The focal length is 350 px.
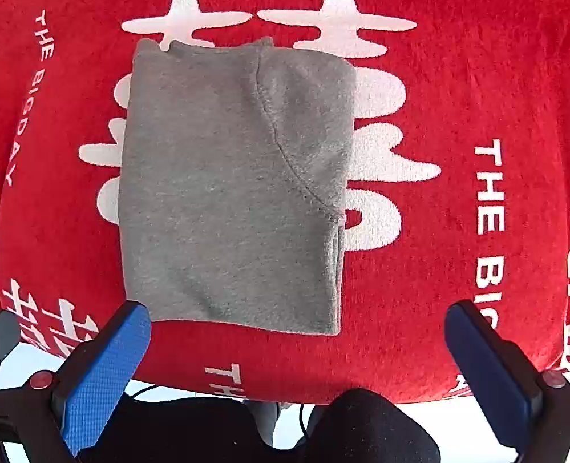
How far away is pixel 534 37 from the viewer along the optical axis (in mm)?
323

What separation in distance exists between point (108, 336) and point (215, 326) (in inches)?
9.76

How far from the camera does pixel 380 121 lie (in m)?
0.327

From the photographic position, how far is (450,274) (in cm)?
31.2

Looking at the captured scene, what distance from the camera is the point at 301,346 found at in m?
0.329

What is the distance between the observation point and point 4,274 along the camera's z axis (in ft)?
1.220

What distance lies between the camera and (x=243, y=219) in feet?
0.934

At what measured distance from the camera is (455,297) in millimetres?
311

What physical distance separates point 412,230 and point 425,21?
0.831ft

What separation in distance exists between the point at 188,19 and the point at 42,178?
0.273 meters

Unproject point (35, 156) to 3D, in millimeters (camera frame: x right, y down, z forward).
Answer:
(-335, -91, 373)

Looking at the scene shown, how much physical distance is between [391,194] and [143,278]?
0.240 m

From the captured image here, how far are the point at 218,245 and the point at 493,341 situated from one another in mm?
233

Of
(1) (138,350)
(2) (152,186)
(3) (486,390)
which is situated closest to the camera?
(3) (486,390)

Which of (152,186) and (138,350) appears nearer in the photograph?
(138,350)

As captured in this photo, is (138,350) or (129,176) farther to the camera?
(129,176)

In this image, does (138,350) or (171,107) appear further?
(171,107)

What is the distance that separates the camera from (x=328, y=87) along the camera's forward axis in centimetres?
28.4

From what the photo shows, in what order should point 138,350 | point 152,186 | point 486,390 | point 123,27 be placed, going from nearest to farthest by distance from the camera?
point 486,390
point 138,350
point 152,186
point 123,27

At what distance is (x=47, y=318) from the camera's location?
0.359 m

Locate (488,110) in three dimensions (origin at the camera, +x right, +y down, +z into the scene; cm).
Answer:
(22.3, -12.9, 32.0)

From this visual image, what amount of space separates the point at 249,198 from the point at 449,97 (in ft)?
0.780

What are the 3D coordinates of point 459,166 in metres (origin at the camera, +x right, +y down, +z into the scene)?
(0.175, -0.063, 0.316)
